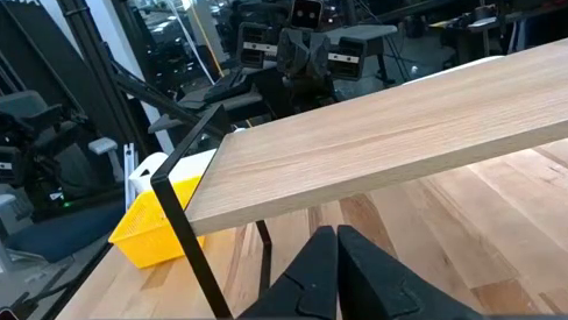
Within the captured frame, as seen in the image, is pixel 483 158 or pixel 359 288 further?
pixel 483 158

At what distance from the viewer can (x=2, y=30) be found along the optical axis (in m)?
2.175

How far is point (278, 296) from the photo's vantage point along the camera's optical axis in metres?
0.065

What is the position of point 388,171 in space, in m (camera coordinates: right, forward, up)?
(0.061, 0.220, -0.007)

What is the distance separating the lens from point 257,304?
0.063m

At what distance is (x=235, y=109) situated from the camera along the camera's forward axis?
4.019ft

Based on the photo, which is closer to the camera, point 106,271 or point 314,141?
point 314,141

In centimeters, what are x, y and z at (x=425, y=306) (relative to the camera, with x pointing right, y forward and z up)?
(2.3, 6.0, -2.4)

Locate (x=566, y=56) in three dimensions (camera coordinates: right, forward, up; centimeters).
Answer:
(25.0, 32.5, 9.2)

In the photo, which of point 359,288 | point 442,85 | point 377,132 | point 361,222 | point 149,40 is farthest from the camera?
point 149,40

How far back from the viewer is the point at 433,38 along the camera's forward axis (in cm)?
278.6

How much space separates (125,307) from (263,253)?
0.171 meters

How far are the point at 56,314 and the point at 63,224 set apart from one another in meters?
0.477

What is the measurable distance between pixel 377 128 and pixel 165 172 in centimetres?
15.9

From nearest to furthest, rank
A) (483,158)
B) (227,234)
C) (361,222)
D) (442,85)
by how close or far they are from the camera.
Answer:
(483,158)
(442,85)
(361,222)
(227,234)

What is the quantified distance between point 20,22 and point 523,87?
2723 mm

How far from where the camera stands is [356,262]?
80mm

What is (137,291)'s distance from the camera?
46.3 centimetres

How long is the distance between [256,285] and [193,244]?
192 mm

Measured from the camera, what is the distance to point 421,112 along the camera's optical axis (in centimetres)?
29.7

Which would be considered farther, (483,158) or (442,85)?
(442,85)

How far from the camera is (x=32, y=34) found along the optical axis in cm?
232.5

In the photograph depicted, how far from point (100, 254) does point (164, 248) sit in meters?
0.171
